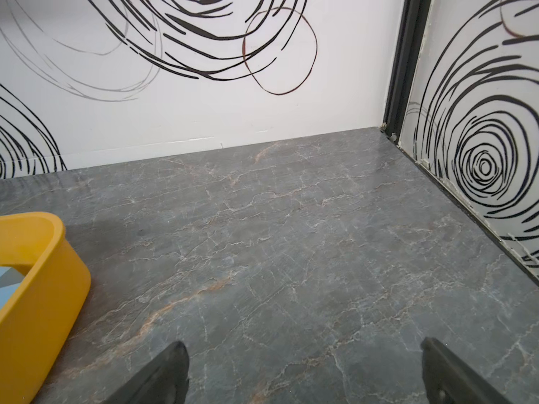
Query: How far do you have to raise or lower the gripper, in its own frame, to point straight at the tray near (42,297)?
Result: 3.8 centimeters down
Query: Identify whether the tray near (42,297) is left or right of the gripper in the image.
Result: left
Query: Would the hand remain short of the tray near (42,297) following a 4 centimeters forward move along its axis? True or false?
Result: true
